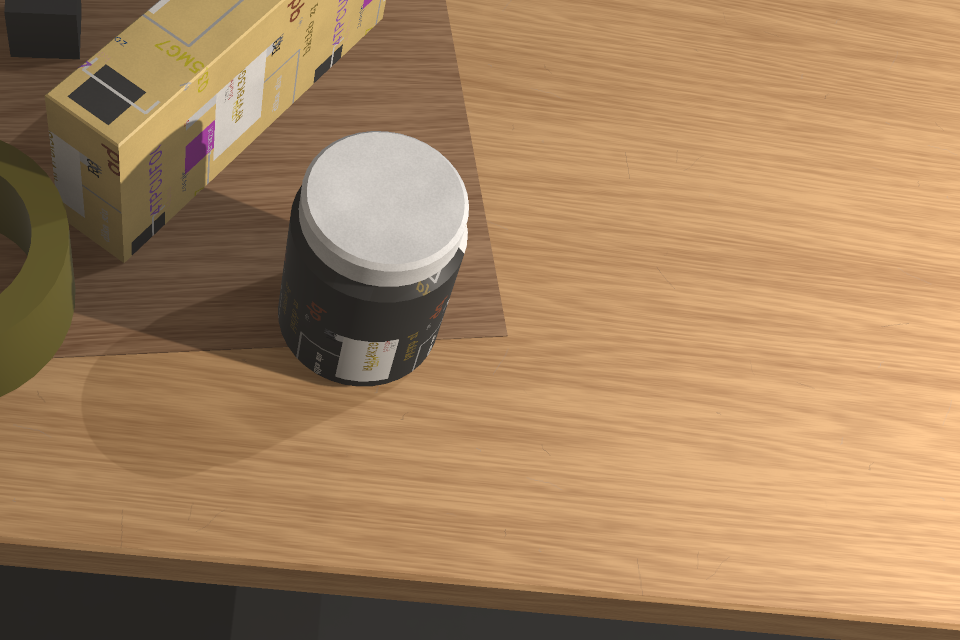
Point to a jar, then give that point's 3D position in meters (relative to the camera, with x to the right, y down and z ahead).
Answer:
(371,257), at (-0.040, -0.023, 0.529)

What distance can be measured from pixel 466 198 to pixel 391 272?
0.148 ft

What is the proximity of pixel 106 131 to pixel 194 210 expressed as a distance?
0.10 metres

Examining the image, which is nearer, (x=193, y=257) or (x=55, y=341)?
(x=55, y=341)

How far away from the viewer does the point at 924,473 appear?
64.3 cm

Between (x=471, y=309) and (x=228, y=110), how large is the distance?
13.6cm

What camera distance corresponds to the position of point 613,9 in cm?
74.7

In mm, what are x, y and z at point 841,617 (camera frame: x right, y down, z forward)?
(151, 125, 602)

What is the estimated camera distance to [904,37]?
2.548 feet

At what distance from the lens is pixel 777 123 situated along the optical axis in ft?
2.39

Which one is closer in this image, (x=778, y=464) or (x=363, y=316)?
(x=363, y=316)

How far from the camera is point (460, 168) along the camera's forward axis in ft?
2.22

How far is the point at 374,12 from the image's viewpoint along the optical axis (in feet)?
2.29

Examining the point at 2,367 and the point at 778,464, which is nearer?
the point at 2,367

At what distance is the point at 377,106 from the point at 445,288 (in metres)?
0.16

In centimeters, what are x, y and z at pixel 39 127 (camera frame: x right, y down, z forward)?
(-19.7, -8.6, 64.4)

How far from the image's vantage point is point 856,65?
76.0 centimetres

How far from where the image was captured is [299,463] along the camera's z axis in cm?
58.9
